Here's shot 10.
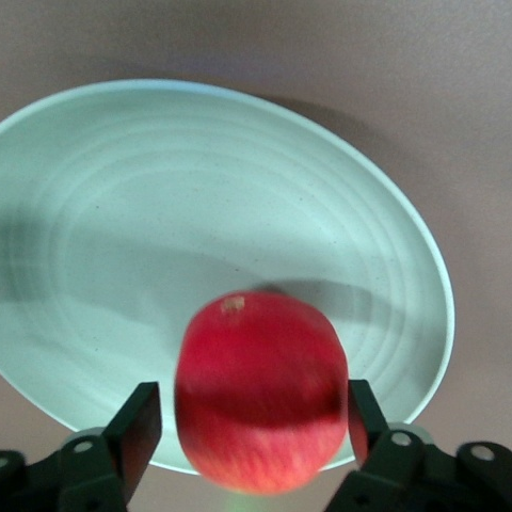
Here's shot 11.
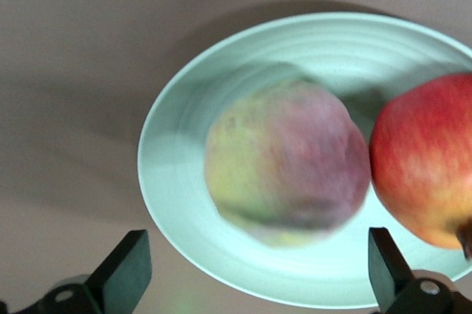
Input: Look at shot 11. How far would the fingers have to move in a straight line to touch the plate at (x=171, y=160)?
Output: 8.4 cm
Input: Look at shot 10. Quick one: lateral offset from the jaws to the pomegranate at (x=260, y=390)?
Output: 0.4 cm to the right
